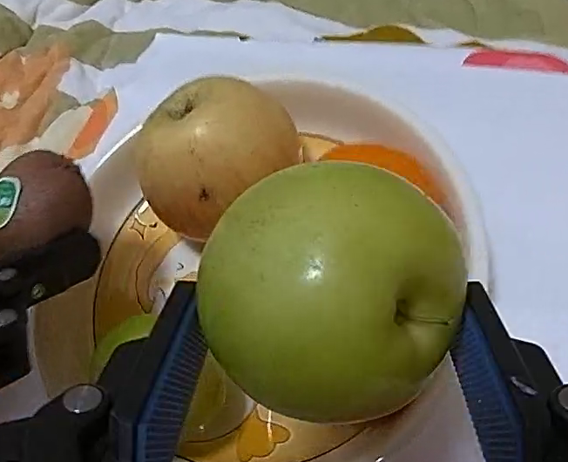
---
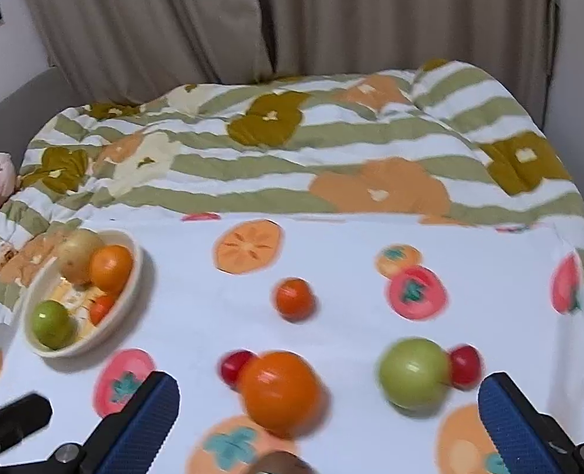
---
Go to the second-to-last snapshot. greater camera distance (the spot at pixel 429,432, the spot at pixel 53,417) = spot at pixel 429,432
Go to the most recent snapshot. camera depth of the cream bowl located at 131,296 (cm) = 36.1
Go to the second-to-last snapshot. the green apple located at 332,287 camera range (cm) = 8.7
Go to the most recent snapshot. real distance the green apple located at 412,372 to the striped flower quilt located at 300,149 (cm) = 72.5
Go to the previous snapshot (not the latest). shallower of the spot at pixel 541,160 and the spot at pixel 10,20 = spot at pixel 541,160
